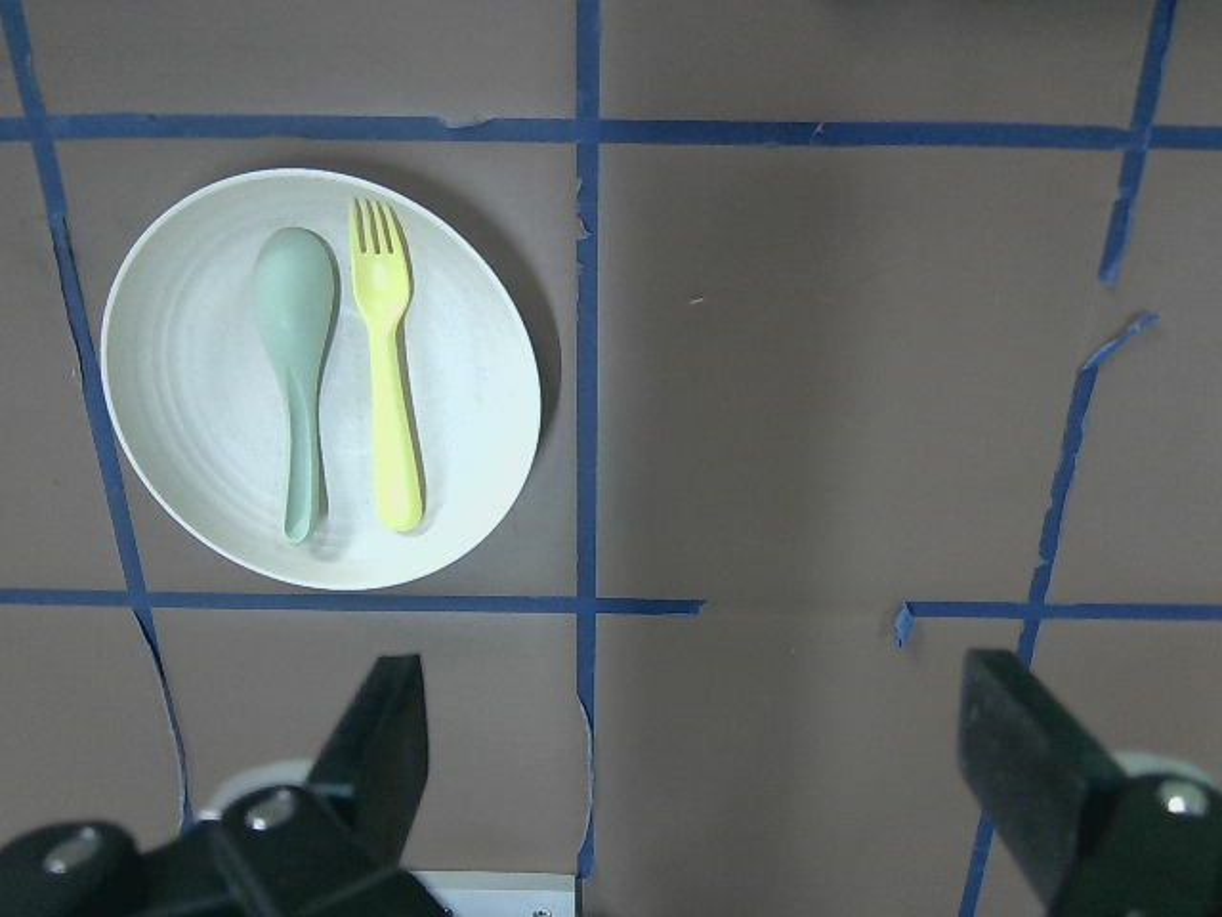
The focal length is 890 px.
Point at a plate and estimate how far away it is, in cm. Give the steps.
Position in the image: (193, 396)
Edges: (104, 380), (537, 380)
Apparent span = 537 - 104 = 433 px
Physical span ~ 19.6 cm
Depth = focal length * physical span / apparent span = 890 * 19.6 / 433 = 40.3 cm
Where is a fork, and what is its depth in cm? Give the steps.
Position in the image: (375, 234)
Edges: (374, 202), (407, 531)
Apparent span = sqrt((407 - 374)**2 + (531 - 202)**2) = 331 px
Physical span ~ 15.7 cm
Depth = focal length * physical span / apparent span = 890 * 15.7 / 331 = 42.2 cm
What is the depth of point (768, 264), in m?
0.406
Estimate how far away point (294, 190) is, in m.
0.384
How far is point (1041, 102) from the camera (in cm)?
38.0
